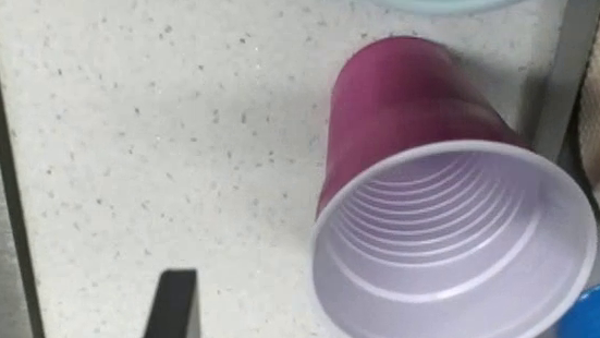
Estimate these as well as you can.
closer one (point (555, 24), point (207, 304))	Point (555, 24).
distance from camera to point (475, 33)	34.3 centimeters.
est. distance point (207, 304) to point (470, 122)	21.8 centimeters.
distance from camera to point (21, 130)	36.0 centimeters.
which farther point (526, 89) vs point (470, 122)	Point (526, 89).
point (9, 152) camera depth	36.4 centimeters.
